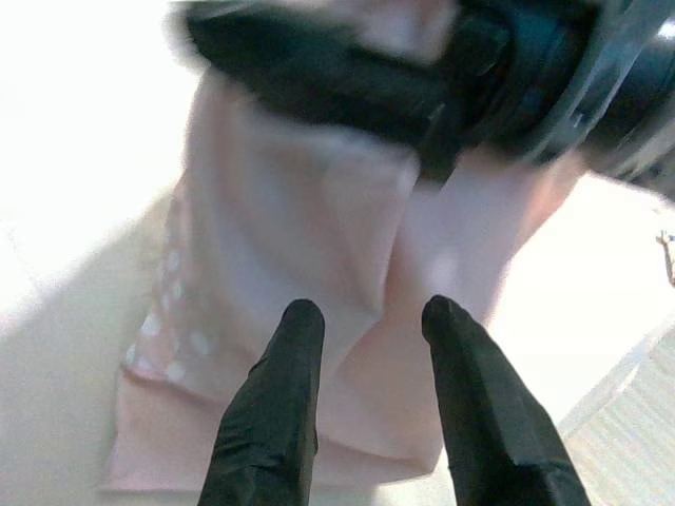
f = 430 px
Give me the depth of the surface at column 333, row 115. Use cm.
The camera sees the surface at column 333, row 115 at a depth of 10.4 centimeters.
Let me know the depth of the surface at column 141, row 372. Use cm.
The camera sees the surface at column 141, row 372 at a depth of 23.4 centimeters.
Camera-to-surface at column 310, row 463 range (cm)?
Relative to the camera, the surface at column 310, row 463 sits at a depth of 6.9 centimeters.
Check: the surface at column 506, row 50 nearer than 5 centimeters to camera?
No.
